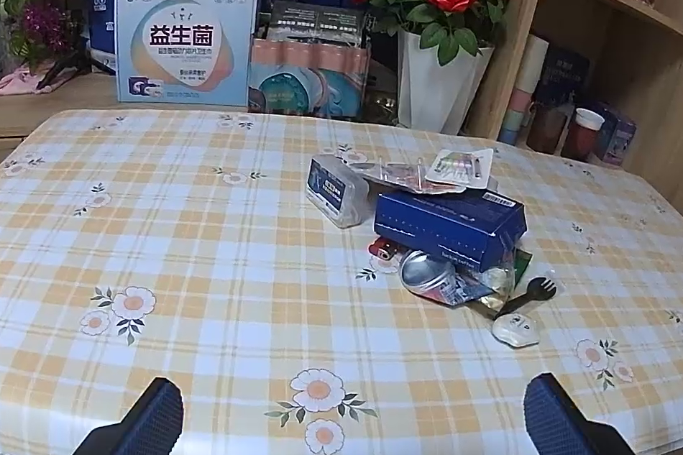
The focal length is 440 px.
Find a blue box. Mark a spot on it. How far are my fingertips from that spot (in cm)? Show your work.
Where the fingertips would meet: at (349, 369), depth ≈ 13.1 cm
Blue box: at (474, 228), depth ≈ 37.4 cm
Ahead = object depth − fingertip depth = 37.4 − 13.1 = 24.3 cm
Right of the fingertips ≈ 10.9 cm
Down from the fingertips ≈ -5.7 cm
Distance = √(ahead² + right² + down²) = √(24.3² + 10.9² + (-5.7)²) = 27.2 cm
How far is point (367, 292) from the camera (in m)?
0.401
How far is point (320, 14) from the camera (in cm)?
77.4
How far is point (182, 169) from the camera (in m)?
0.519
